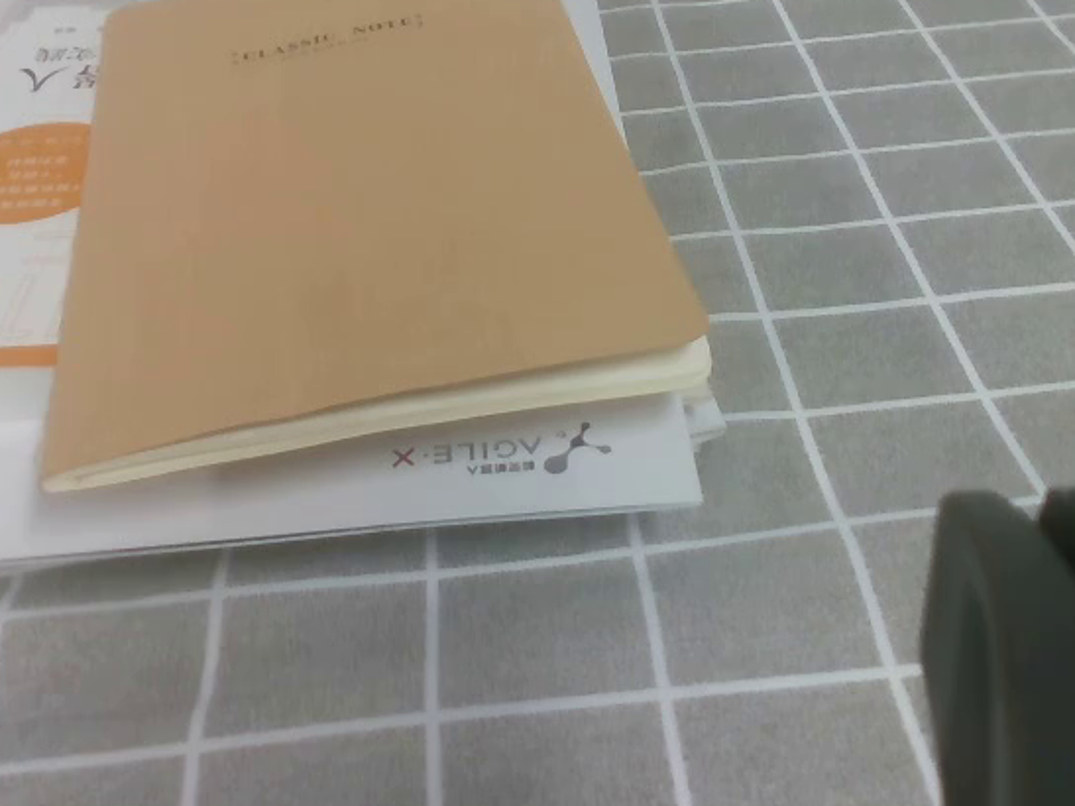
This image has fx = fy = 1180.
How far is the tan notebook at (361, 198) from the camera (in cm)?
29.1
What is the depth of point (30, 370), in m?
0.272
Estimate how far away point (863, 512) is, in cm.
27.6
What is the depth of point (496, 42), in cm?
34.0
